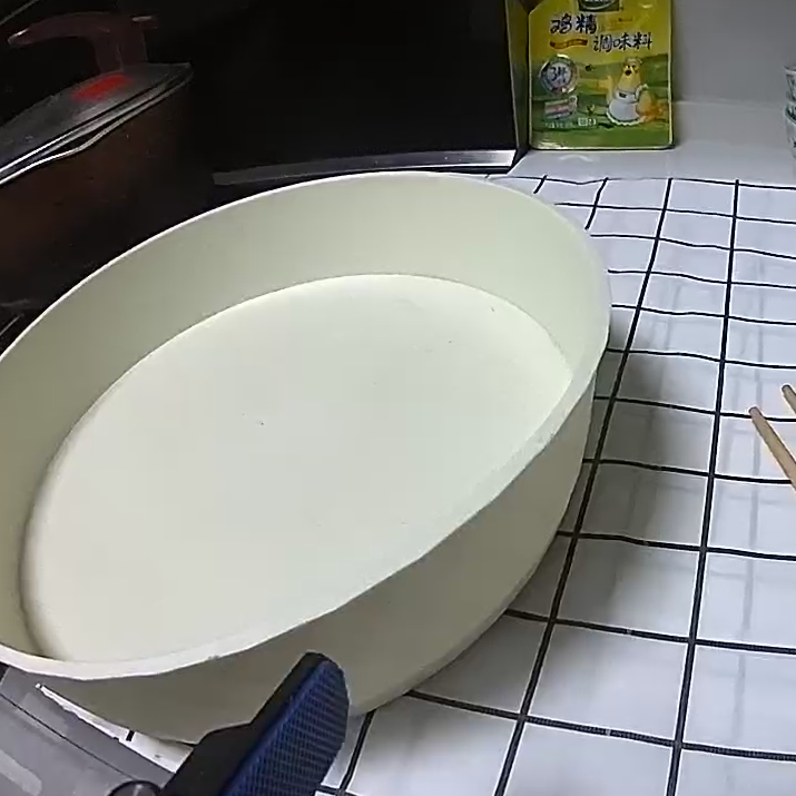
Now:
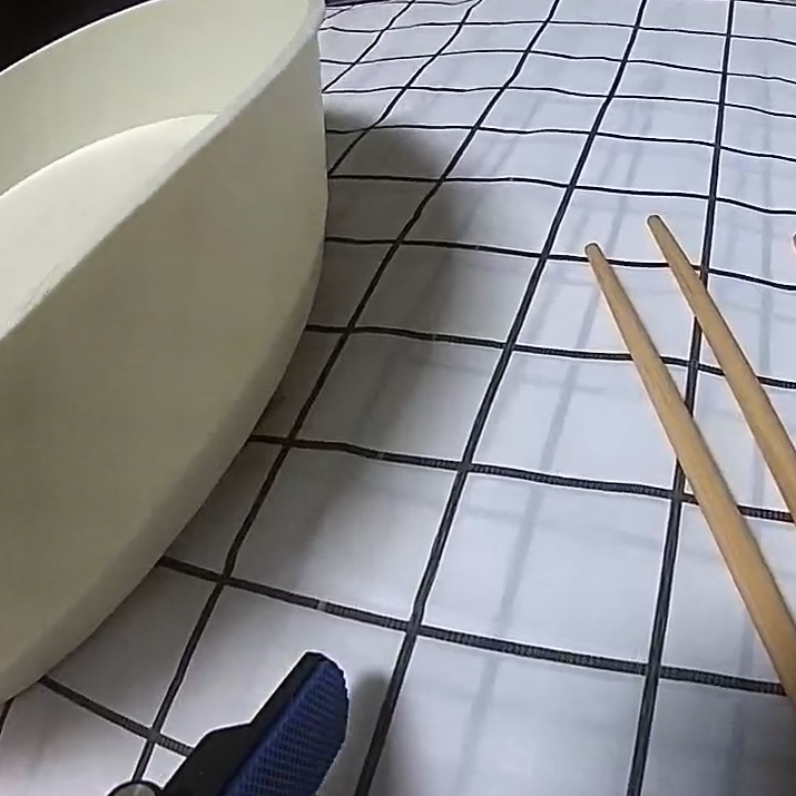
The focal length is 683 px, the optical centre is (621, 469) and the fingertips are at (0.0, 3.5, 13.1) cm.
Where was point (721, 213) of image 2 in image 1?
out of view
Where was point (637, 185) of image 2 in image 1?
[766, 360]
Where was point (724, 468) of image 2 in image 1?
out of view
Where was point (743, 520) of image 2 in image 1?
out of view
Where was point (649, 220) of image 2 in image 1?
[782, 389]
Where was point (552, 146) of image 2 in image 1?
[701, 327]
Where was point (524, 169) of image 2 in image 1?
[686, 346]
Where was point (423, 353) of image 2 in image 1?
[656, 478]
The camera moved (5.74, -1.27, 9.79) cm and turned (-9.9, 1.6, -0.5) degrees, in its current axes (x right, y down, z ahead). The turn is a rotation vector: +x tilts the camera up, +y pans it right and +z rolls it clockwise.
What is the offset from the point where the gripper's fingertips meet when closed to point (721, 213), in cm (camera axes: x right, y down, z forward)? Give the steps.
Same point in image 1: out of view, so can't triangulate
Estimated depth ≈ 20.6 cm
Right of the camera ≈ 3.2 cm
Down from the camera ≈ -8.2 cm
Offset = (right, down, depth) - fingertips = (3.2, -8.2, 20.6) - (0.0, 3.5, 13.1) = (3.2, -11.7, 7.5) cm
Would the fingertips close on that exact spot? no
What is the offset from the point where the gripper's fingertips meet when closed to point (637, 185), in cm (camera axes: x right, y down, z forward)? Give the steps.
Same point in image 1: (766, 360)
Lens distortion: large, but it has little effect on this depth
Without the rotation = (766, 360) rotated by (9.9, -1.6, 0.5) degrees = (754, 237)
Disparity in x = 754 - 637 = 117 px
Pixels from centre = 754 - 621 = 133 px
Depth = (focal length × move right - pixels from centre × move ahead) / disparity = (683 × 5.74 - 133 × 9.79) / 117 = (3920.42 - 1302.07) / 117 = 2618.35 / 117 = 22.4 cm
Right of the camera ≈ 0.6 cm
Down from the camera ≈ -9.9 cm
Offset = (right, down, depth) - fingertips = (0.6, -9.9, 22.4) - (0.0, 3.5, 13.1) = (0.6, -13.4, 9.3) cm
Would the fingertips close on that exact spot? no
